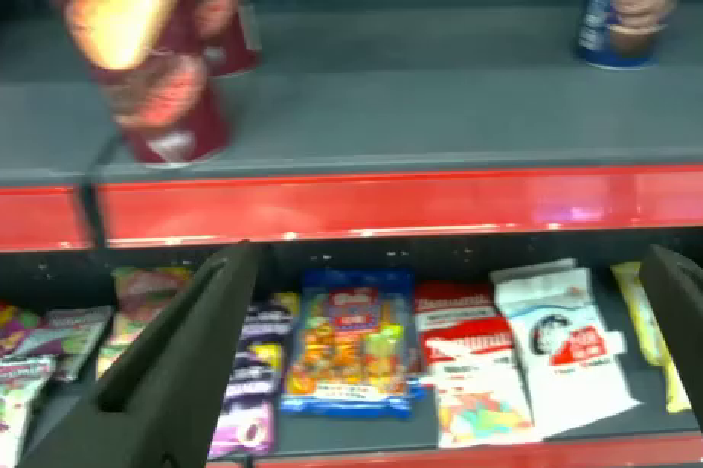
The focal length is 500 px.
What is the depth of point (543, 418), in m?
0.632
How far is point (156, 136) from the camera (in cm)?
30.0
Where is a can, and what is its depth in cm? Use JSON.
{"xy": [134, 35], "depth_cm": 26.3}
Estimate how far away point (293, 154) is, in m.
0.322
